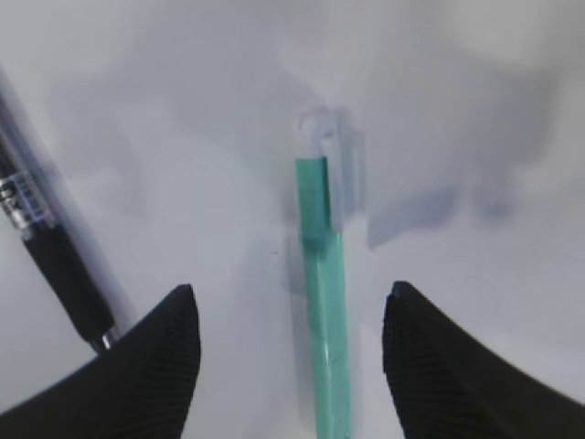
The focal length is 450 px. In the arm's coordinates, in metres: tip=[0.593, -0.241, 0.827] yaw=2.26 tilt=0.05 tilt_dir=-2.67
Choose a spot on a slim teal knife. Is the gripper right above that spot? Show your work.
Slim teal knife: at (324, 275)
Where the gripper would land: (287, 241)
Error right in the picture ~ 0.012 m
Error up in the picture ~ -0.006 m
Picture right, in the arm's axes = (cos(yaw), sin(yaw)) = (cos(2.26), sin(2.26)) = (-0.636, 0.772)
Picture up, in the arm's axes = (-sin(yaw), cos(yaw)) = (-0.772, -0.636)
Move = error right * picture right + error up * picture up = 0.012 * (-0.636, 0.772) + (-0.006) * (-0.772, -0.636) = (-0.003, 0.013) m
New position = tip + move = (0.593, -0.241) + (-0.003, 0.013) = (0.590, -0.228) m
Length of the move = sqrt((-0.003)**2 + 0.013**2) = 0.013 m
Lined up (within 0.02 m)? 0.013 < 0.02, so yes
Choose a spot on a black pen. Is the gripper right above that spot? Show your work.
Black pen: at (50, 265)
Where the gripper would land: (287, 241)
Error right in the picture ~ -0.074 m
Error up in the picture ~ -0.004 m
Picture right, in the arm's axes = (cos(yaw), sin(yaw)) = (cos(2.26), sin(2.26)) = (-0.636, 0.772)
Picture up, in the arm's axes = (-sin(yaw), cos(yaw)) = (-0.772, -0.636)
Move = error right * picture right + error up * picture up = -0.074 * (-0.636, 0.772) + (-0.004) * (-0.772, -0.636) = (0.050, -0.055) m
New position = tip + move = (0.593, -0.241) + (0.050, -0.055) = (0.643, -0.296) m
Length of the move = sqrt(0.050**2 + (-0.055)**2) = 0.074 m
Lined up (within 0.02 m)? 0.074 >= 0.02, so no
